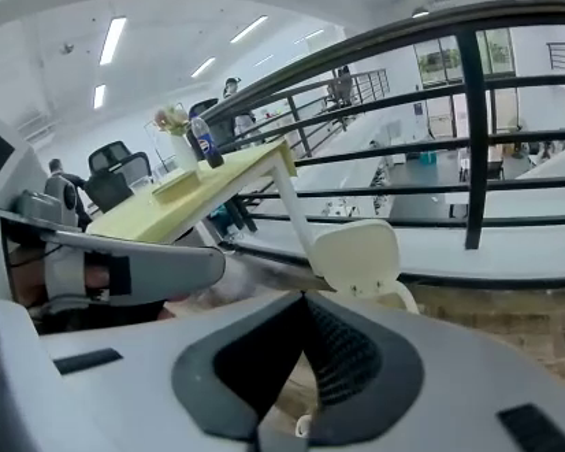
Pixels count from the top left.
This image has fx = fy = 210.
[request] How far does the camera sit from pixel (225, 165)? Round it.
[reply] 78 cm.
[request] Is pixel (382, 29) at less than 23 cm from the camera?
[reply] No.
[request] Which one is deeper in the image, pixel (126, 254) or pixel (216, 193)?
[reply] Pixel (216, 193).
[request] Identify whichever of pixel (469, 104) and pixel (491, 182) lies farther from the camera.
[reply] Pixel (491, 182).
